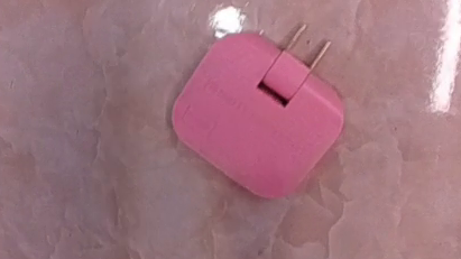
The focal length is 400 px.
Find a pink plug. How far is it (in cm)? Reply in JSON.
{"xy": [258, 113], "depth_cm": 16.4}
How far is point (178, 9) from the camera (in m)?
0.17
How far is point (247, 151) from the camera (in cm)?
17.0
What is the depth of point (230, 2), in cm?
16.9
